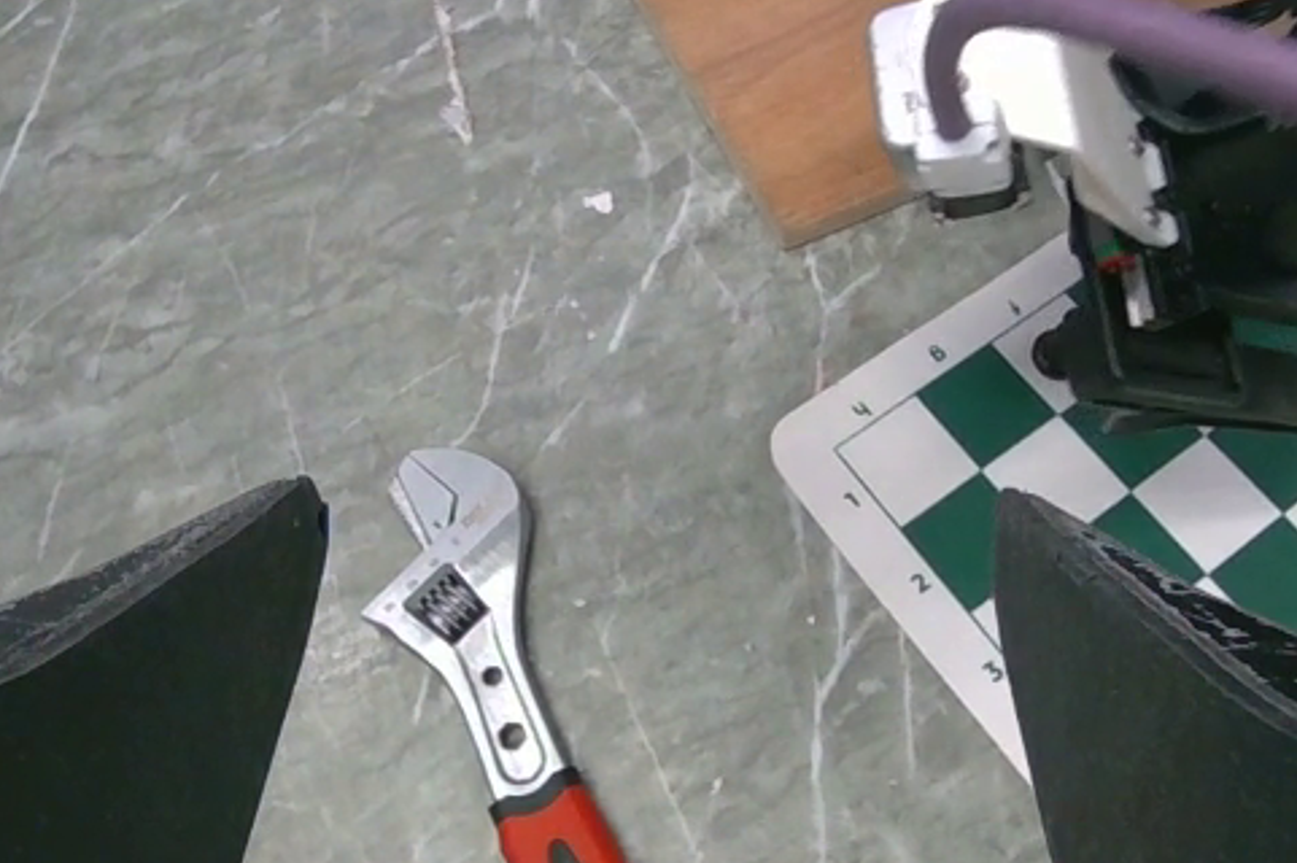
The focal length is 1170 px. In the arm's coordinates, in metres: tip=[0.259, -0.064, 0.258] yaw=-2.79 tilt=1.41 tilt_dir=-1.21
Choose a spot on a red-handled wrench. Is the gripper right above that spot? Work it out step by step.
Red-handled wrench: at (446, 610)
Going straight down, the gripper lands at: (706, 825)
Offset right in the image ≈ -0.086 m
Offset up in the image ≈ 0.065 m
Image right, in the arm's axes = (cos(yaw), sin(yaw)) = (cos(-2.79), sin(-2.79)) = (-0.939, -0.344)
Image up, in the arm's axes = (-sin(yaw), cos(yaw)) = (0.344, -0.939)
Move = offset right × image right + offset up × image up = -0.086 × (-0.939, -0.344) + 0.065 × (0.344, -0.939) = (0.103, -0.031) m
Target = tip + move = (0.259, -0.064) + (0.103, -0.031) = (0.362, -0.095) m
Distance to move = √(0.103² + (-0.031)²) = 0.108 m
Lined up (within 0.02 m)? 0.108 ≥ 0.02, so no
